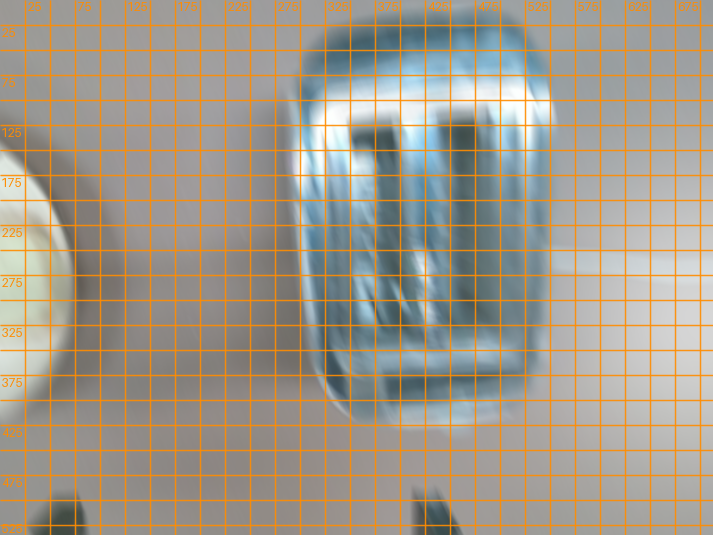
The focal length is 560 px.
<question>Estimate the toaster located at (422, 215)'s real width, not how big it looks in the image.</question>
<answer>about 15.4 centimetres</answer>
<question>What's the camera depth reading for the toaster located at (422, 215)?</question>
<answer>about 33.9 centimetres</answer>
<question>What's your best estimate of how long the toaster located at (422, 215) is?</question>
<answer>about 24.4 centimetres</answer>
